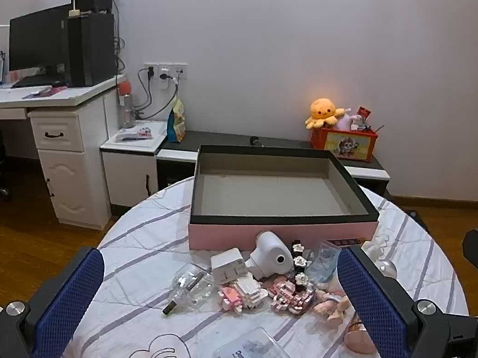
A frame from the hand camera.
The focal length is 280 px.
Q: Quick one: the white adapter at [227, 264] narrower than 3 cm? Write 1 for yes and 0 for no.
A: 0
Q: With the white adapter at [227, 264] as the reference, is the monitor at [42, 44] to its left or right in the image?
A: left
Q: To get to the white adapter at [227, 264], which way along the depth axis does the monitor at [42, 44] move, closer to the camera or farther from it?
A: closer
